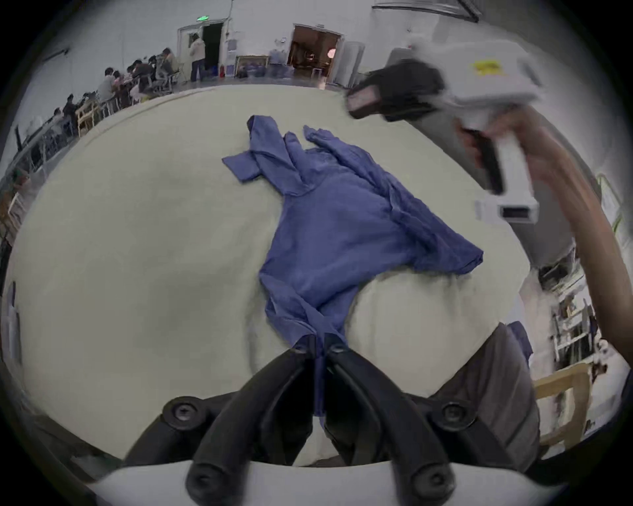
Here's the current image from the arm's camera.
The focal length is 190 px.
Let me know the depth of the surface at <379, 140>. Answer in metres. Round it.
0.50
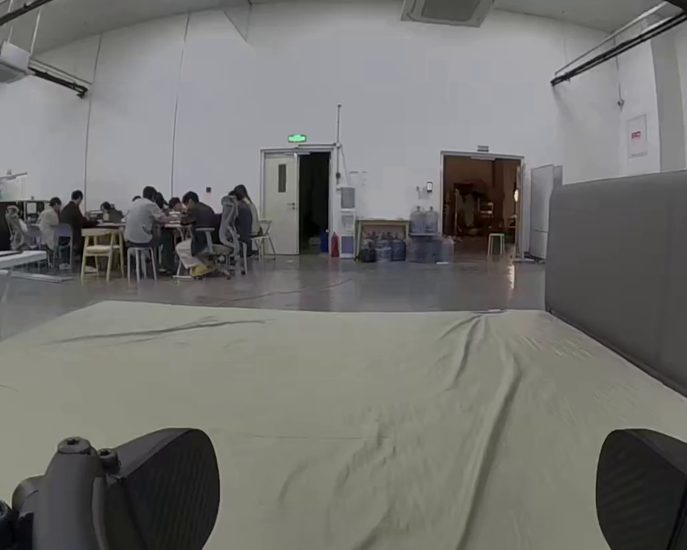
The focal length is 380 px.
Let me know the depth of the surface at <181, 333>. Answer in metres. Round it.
1.21
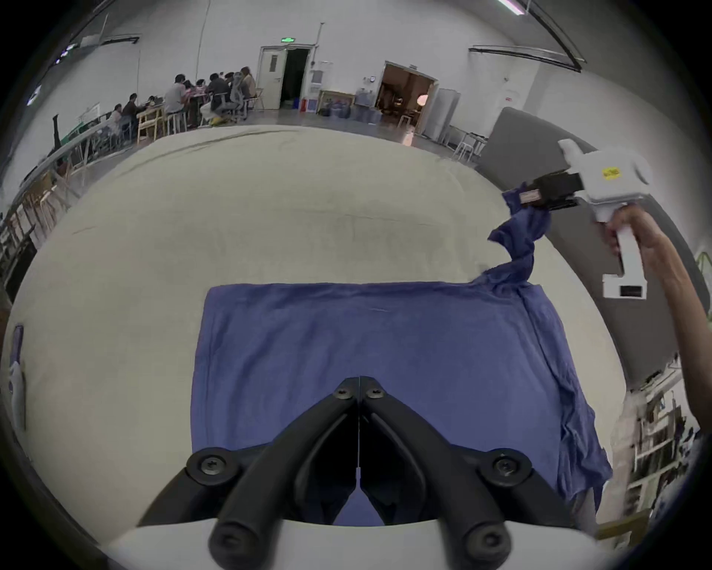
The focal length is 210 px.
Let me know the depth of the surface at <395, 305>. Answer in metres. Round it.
0.26
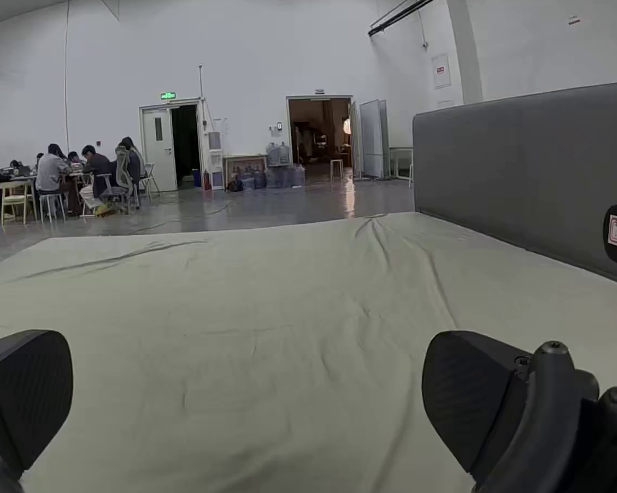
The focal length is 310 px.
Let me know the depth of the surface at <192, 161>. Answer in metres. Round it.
6.97
